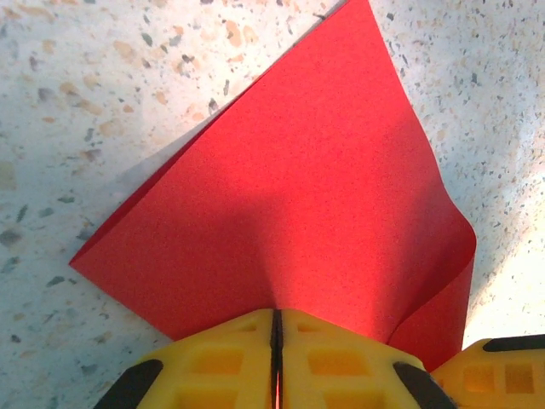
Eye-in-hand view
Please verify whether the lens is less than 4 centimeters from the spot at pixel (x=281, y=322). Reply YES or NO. NO.
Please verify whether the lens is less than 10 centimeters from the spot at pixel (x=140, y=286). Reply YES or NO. YES.
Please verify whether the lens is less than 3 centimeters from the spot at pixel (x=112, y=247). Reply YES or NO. NO.
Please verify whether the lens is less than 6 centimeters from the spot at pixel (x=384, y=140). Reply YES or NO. NO.
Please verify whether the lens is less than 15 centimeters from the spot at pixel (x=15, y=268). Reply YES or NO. YES.
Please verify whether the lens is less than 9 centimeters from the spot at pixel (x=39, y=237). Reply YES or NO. YES.
